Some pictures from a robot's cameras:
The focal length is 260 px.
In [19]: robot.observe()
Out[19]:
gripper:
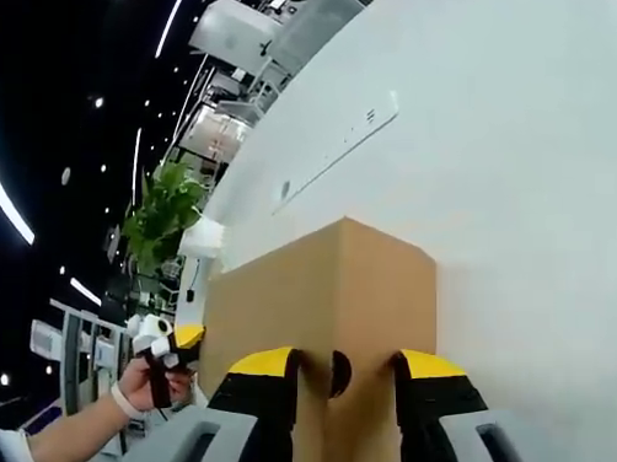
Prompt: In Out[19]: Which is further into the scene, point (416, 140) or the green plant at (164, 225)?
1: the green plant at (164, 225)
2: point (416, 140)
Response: 1

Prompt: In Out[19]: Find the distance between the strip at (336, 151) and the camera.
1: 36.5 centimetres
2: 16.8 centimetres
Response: 1

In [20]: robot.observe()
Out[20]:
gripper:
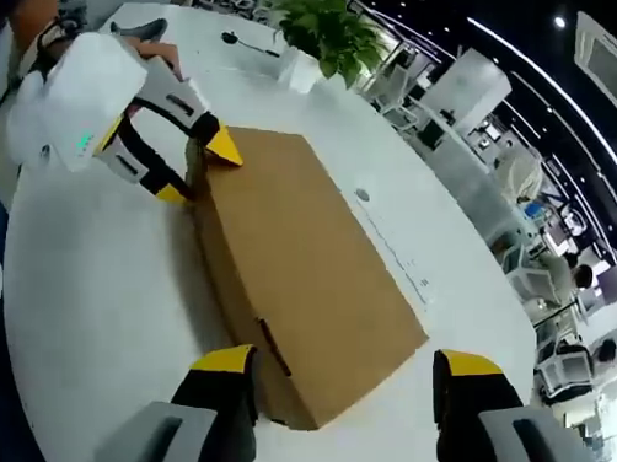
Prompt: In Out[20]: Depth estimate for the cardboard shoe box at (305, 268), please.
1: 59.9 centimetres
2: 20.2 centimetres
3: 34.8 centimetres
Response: 2

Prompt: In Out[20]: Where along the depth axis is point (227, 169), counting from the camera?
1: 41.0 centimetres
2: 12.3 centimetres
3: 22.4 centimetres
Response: 3

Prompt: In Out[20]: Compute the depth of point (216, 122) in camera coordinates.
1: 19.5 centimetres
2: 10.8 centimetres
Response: 1

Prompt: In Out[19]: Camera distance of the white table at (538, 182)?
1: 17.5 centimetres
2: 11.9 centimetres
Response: 2

